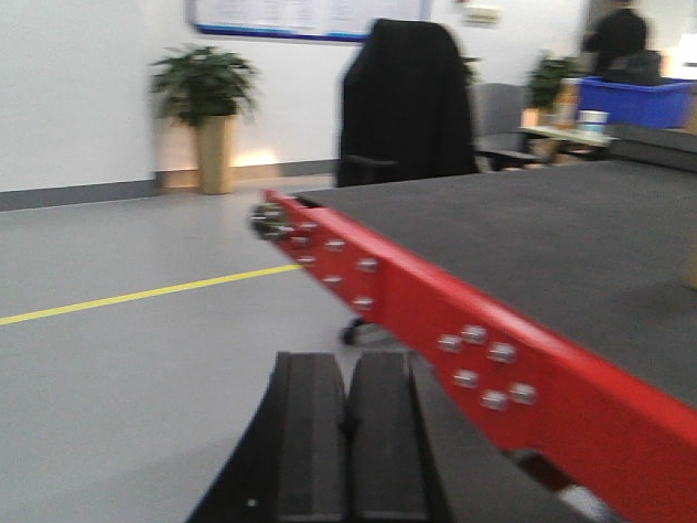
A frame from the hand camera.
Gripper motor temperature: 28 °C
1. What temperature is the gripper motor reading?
The gripper motor is reading 28 °C.
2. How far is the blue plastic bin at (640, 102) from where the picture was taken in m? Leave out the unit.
1.77
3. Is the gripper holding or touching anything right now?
No, the gripper doesn't appear to be holding or touching anything.
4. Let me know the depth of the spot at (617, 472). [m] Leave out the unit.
0.37
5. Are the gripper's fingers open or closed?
Closed or nearly closed
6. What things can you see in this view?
Conveyor belt with a red side, potted plants, chairs, dark jacket, blue bin, wall board, yellow floor line, person
